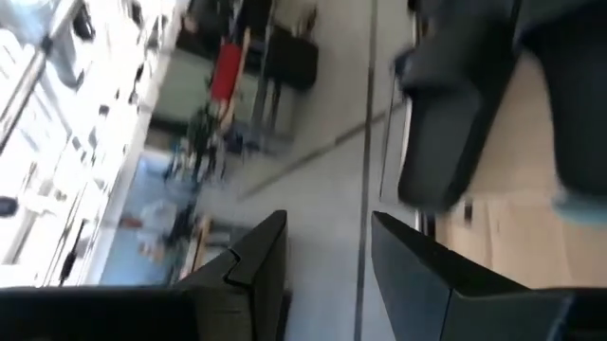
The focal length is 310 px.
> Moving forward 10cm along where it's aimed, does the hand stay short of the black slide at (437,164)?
Yes.
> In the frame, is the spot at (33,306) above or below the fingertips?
The spot at (33,306) appears below the fingertips in the frame.
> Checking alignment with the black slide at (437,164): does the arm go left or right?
Right for the black slide at (437,164).
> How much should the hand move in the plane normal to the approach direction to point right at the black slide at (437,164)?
You'd move 13.3cm right and 4.9cm down.
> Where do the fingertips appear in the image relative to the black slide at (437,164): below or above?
In the image, the fingertips are below the black slide at (437,164).
